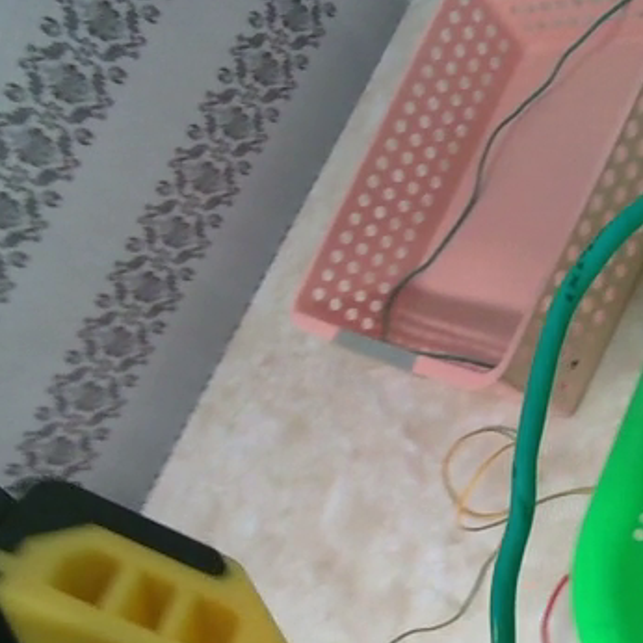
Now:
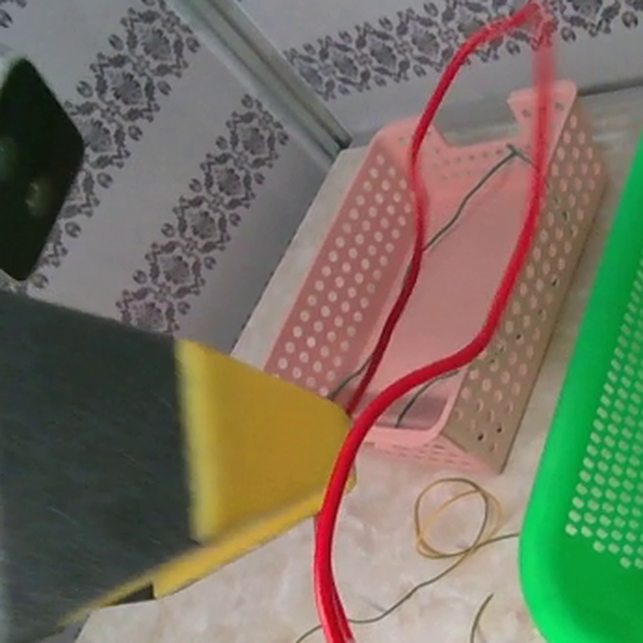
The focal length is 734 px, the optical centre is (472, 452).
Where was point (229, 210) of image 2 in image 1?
[295, 51]
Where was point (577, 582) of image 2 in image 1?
[639, 600]
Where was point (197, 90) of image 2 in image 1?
out of view
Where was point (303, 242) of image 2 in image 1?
[377, 94]
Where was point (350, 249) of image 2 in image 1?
[421, 117]
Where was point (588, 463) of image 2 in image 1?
out of view
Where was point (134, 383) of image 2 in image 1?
moved
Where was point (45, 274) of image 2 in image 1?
[89, 128]
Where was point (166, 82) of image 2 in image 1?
out of view
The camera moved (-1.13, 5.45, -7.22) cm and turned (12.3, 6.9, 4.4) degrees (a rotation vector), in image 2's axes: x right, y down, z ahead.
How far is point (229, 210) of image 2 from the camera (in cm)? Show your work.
Same point in image 1: (295, 51)
Lens distortion: small
Without the rotation = (295, 51) rotated by (-12.3, -6.9, -4.4) degrees = (194, 243)
Shift in x = 194 - 229 = -35 px
Pixels from centre = 194 - 472 = -278 px
Depth = (focal length * move right - pixels from centre * move ahead) / shift = (734 * (-1.13) - (-278) * (-7.22)) / (-35) = (-829.42 - 2007.16) / (-35) = -2836.58 / (-35) = 81.0 cm
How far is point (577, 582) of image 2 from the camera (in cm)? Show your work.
Same point in image 1: (639, 600)
Lens distortion: small
Without the rotation = (639, 600) rotated by (-12.3, -6.9, -4.4) degrees = (573, 758)
Shift in y = 758 - 582 = 176 px
Pixels from centre = 758 - 452 = 306 px
Depth = (focal length * move down - pixels from centre * move ahead) / shift = (734 * 5.45 - 306 * (-7.22)) / 176 = (4000.3 - (-2209.32)) / 176 = 6209.62 / 176 = 35.3 cm
